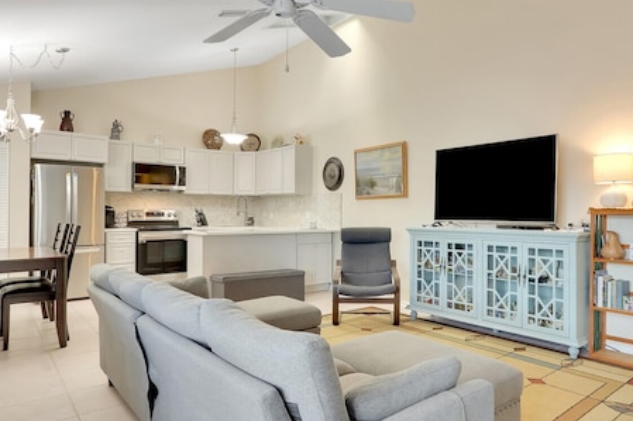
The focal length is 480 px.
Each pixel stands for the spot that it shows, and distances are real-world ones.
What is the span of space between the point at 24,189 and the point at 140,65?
2.17 metres

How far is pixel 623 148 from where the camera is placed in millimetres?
3692

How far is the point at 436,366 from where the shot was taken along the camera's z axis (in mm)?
1660

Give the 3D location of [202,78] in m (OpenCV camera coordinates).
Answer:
(-1.94, -2.28, 8.29)

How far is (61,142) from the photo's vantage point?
22.0ft

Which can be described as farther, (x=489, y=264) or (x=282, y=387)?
(x=489, y=264)

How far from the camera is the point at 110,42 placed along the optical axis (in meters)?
5.25

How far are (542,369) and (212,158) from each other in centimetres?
612

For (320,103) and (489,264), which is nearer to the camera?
(489,264)

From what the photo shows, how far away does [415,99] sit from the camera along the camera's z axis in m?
5.55

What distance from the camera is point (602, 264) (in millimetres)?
3800

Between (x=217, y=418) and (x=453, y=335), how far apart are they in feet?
10.6

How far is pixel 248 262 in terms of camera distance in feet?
20.3

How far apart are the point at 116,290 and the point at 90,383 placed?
3.27ft

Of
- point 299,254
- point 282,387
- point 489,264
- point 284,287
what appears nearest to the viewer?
point 282,387

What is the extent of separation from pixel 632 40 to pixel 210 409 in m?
4.05

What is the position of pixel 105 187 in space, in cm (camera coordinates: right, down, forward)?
(-296, -33, 701)

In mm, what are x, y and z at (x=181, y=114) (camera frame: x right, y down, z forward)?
(-2231, -1605, 8112)

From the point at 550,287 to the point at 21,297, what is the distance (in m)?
4.41

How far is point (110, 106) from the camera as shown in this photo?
7489mm

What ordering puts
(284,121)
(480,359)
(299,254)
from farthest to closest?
(284,121) → (299,254) → (480,359)

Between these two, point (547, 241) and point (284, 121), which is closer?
point (547, 241)

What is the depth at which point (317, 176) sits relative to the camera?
7.23 meters
